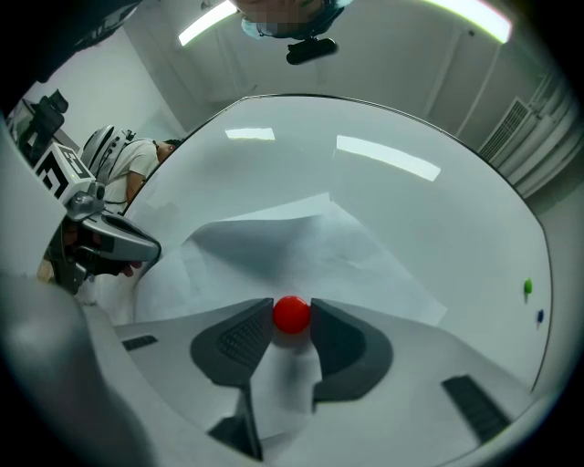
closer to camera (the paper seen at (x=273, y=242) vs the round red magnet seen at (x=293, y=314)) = The round red magnet
